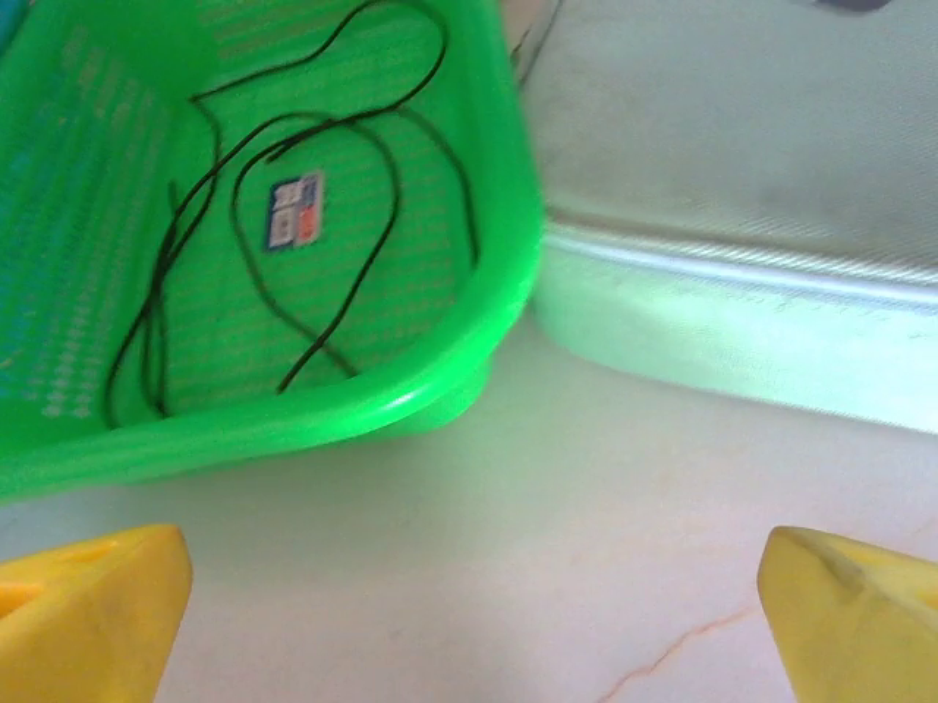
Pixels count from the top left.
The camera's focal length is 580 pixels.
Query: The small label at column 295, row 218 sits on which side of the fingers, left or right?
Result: Left
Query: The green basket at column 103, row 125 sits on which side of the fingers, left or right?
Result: Left
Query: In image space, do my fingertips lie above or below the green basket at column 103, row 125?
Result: Below
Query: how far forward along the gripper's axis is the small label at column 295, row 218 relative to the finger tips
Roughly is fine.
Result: Approximately 256 millimeters
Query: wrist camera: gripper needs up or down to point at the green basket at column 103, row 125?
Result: Up
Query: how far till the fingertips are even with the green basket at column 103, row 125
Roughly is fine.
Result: Approximately 299 millimeters
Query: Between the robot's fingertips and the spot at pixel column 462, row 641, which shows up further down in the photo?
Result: The spot at pixel column 462, row 641
